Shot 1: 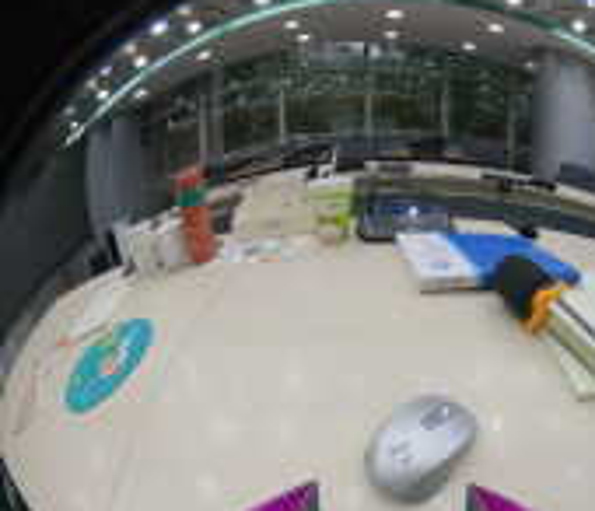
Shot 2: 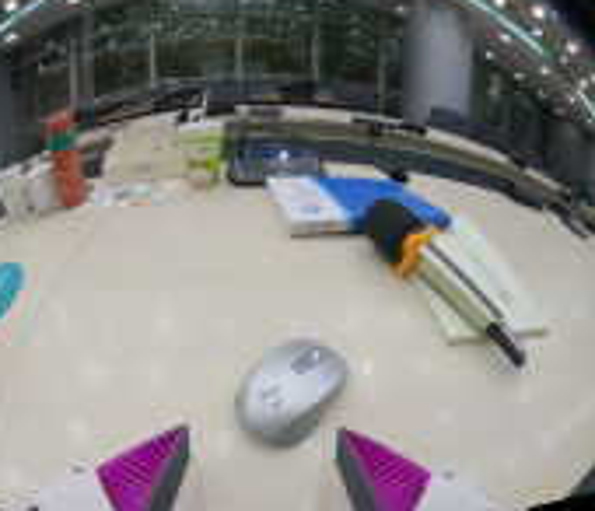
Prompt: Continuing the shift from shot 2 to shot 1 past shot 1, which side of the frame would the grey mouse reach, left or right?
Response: right

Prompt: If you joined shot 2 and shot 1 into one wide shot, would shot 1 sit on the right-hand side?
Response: no

